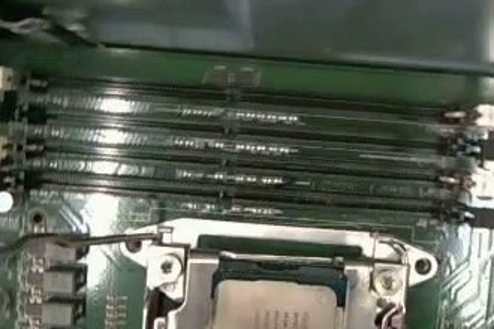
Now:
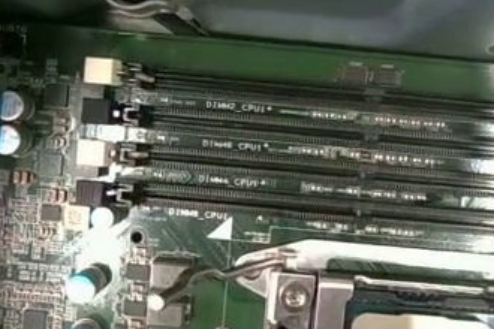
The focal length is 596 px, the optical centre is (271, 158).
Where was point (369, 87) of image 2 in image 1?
[229, 87]
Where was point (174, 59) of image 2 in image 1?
[65, 66]
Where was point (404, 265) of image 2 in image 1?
[264, 239]
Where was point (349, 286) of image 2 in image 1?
[216, 257]
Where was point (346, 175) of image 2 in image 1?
[213, 163]
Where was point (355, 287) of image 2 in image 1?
[221, 259]
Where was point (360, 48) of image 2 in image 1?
[224, 54]
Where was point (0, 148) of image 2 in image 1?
out of view
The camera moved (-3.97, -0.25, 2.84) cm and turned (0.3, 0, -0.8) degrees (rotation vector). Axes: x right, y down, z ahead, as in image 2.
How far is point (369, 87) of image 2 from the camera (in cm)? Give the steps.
Same point in image 1: (229, 87)
Lens distortion: small
Corrected for the turn = (229, 87) rotated by (-0.3, 0, 0.8) degrees = (230, 90)
Shift in x = 230 − 369 = -139 px
Pixels from centre = 230 − 271 = -41 px
Depth = (focal length × move right − pixels from centre × move ahead) / shift = (596 × (-3.97) − (-41) × 2.84) / (-139) = (-2366.12 − (-116.44)) / (-139) = -2249.68 / (-139) = 16.2 cm
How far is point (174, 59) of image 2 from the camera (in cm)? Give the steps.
Same point in image 1: (65, 66)
Lens distortion: small
Corrected for the turn = (65, 66) rotated by (-0.3, 0, 0.8) degrees = (66, 66)
Shift in x = 66 − 174 = -108 px
Pixels from centre = 66 − 271 = -205 px
Depth = (focal length × move right − pixels from centre × move ahead) / shift = (596 × (-3.97) − (-205) × 2.84) / (-108) = (-2366.12 − (-582.2)) / (-108) = -1783.92 / (-108) = 16.5 cm
